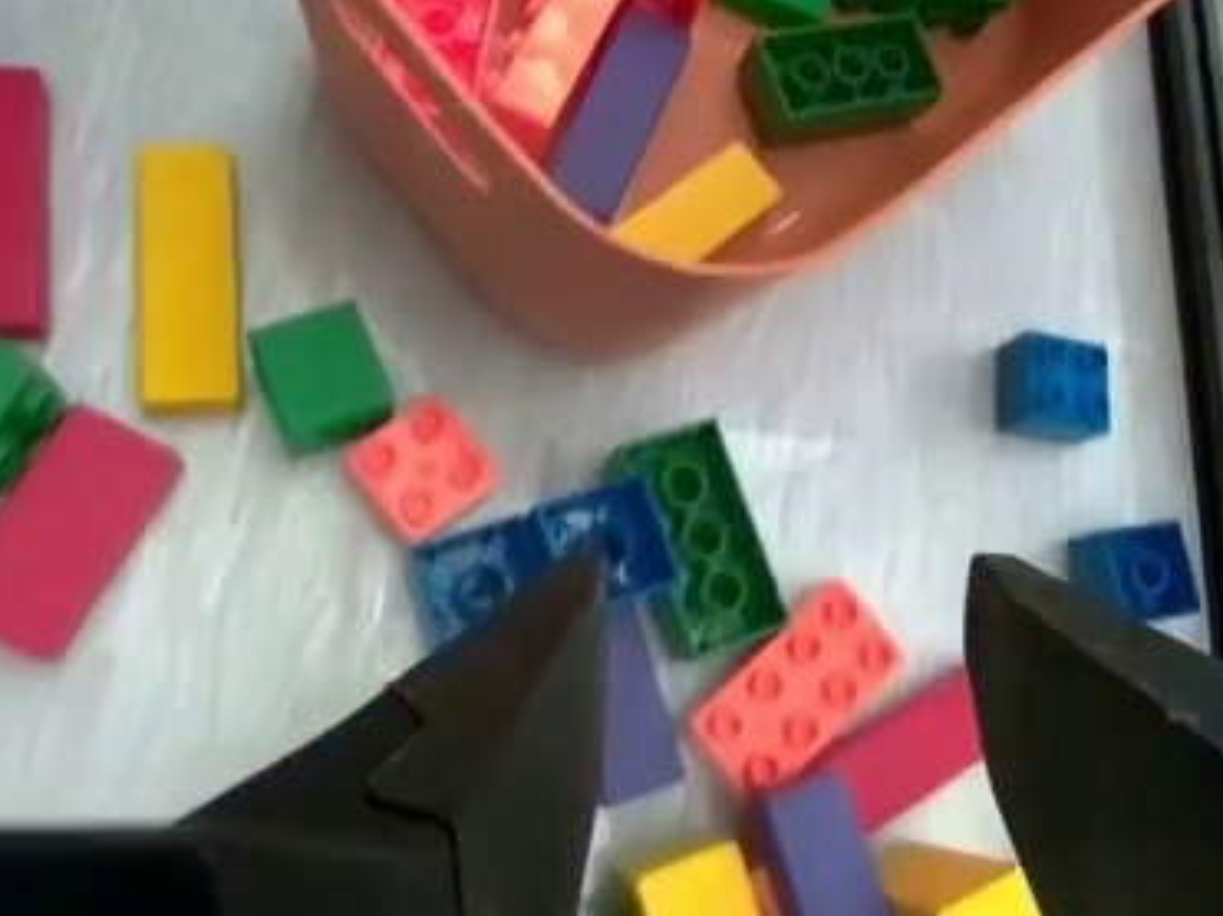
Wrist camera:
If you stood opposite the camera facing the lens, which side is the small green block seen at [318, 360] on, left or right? right
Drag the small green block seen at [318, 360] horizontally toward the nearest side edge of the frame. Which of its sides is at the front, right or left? left
